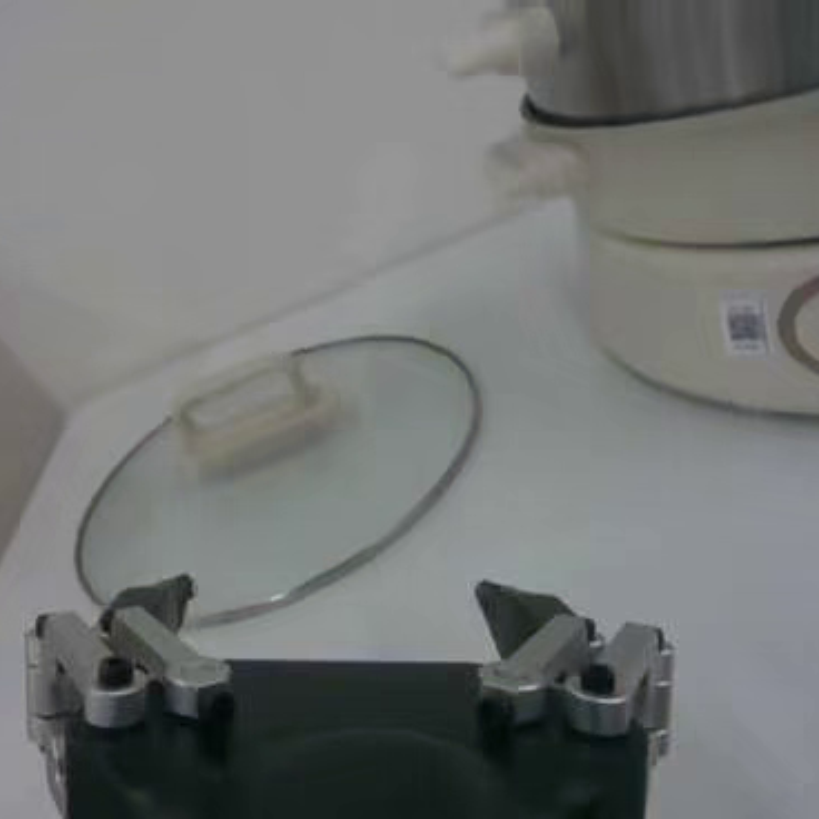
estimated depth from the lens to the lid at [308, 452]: 0.470 m.
